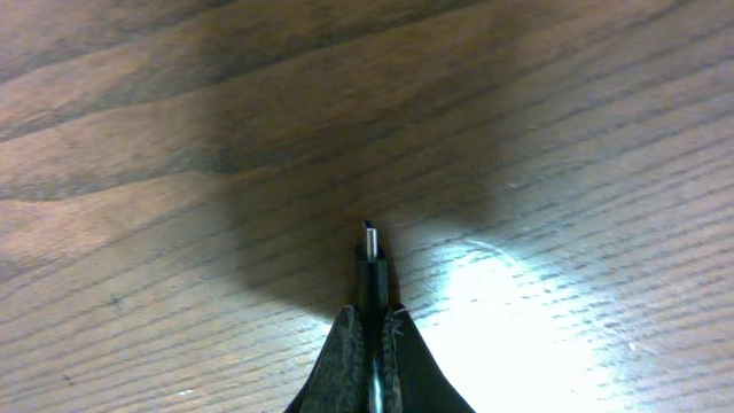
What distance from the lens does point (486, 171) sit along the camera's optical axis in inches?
3.32

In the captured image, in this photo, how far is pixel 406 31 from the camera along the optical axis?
0.076m

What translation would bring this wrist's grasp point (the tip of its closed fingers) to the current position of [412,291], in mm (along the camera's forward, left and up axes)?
(1, -13, 12)

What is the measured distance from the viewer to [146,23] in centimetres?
8.0

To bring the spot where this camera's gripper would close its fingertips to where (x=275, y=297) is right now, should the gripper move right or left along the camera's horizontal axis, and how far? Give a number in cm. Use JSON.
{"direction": "left", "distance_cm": 2.3}

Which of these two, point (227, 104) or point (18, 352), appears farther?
point (18, 352)

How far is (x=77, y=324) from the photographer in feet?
0.357

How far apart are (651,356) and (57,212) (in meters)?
0.160

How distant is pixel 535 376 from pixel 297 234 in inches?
2.96

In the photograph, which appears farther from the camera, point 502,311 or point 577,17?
point 502,311

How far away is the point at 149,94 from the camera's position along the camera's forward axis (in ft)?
0.279

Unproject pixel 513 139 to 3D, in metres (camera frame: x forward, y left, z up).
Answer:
(0.081, -0.033, 0.014)

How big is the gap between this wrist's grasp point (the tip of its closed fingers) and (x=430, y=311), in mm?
19

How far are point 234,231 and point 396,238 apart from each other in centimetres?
4.1

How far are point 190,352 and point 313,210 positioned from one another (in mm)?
60

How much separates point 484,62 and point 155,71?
72mm

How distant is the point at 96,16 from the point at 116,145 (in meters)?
0.028

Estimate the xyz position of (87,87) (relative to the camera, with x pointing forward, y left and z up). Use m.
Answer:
(0.086, 0.064, 0.027)

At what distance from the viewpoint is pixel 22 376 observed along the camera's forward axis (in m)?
0.117

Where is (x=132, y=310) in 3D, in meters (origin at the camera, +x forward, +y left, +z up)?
(0.105, 0.066, -0.030)

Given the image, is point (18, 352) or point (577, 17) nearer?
point (577, 17)

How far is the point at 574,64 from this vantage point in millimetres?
76

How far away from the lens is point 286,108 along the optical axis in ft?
0.274

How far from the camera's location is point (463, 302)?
9.5 cm

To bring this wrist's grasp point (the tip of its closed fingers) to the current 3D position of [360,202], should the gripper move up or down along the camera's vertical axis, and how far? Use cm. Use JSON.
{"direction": "up", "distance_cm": 3.5}
